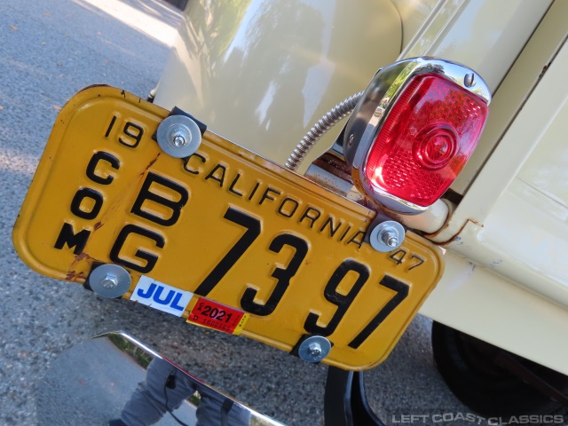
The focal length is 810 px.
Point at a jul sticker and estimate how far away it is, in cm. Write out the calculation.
Pixel: (161, 296)
Edge pixels: (134, 288), (188, 303)
Span in pixels = √((188 - 134)² + (303 - 288)²) = 56 px
Real span ≈ 5.0 cm
Distance from the camera = focal length × real span / span in pixels = 810 × 5.0 / 56 = 72.3 cm
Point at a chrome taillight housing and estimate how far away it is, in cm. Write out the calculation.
Pixel: (414, 132)
Edge pixels: (372, 198), (459, 65)
Span in pixels = √((459 - 372)² + (198 - 65)²) = 159 px
Real span ≈ 12.4 cm
Distance from the camera = focal length × real span / span in pixels = 810 × 12.4 / 159 = 63.2 cm
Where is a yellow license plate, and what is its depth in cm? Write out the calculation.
Pixel: (216, 235)
Edge pixels: (38, 168), (414, 310)
Span in pixels = √((414 - 38)² + (310 - 168)²) = 402 px
Real span ≈ 34.4 cm
Distance from the camera = focal length × real span / span in pixels = 810 × 34.4 / 402 = 69.3 cm
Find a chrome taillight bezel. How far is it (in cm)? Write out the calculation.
Pixel: (381, 111)
Edge pixels: (352, 177), (437, 59)
Span in pixels = √((437 - 352)² + (177 - 59)²) = 145 px
Real span ≈ 11.2 cm
Distance from the camera = focal length × real span / span in pixels = 810 × 11.2 / 145 = 62.6 cm
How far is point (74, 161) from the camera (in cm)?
64.8
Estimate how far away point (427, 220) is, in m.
0.720
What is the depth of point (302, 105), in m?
0.834
